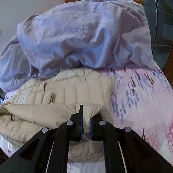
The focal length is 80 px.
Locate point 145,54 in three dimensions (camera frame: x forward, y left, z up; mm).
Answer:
(266, -257, 138)

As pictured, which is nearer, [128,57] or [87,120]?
[87,120]

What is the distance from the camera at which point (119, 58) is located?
0.292m

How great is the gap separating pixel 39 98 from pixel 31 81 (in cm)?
18.5

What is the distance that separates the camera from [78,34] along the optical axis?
9.10 inches

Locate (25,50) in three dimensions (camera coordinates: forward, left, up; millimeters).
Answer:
(298, 309, 183)

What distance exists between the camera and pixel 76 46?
0.277 m

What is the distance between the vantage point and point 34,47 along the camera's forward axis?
0.907ft

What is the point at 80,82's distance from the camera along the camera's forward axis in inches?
12.71

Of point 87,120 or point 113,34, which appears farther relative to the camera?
point 113,34

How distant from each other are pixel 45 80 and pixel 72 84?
20.4 cm

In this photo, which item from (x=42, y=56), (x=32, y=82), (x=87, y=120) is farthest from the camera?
(x=32, y=82)

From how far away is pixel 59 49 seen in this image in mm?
274

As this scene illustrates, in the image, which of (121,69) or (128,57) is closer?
(128,57)

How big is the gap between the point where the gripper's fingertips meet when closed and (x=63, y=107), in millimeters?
62

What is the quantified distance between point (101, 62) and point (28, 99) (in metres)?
0.358

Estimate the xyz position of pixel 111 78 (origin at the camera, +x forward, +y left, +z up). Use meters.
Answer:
(0.306, -0.095, 0.031)

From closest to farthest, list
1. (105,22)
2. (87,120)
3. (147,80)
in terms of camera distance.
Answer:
(87,120), (105,22), (147,80)

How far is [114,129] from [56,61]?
351 mm

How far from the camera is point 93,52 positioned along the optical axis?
309mm

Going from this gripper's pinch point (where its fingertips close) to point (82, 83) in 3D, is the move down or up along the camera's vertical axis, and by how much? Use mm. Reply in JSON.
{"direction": "up", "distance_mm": 49}

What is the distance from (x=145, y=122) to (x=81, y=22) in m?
0.388

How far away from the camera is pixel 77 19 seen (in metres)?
0.208

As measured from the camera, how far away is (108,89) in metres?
0.272

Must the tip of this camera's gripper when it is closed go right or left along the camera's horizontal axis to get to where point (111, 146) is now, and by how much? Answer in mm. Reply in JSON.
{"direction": "right", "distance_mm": 19}

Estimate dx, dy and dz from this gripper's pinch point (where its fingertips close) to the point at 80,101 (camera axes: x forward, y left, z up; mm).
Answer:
(126, 18, -12)

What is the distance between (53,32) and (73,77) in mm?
204
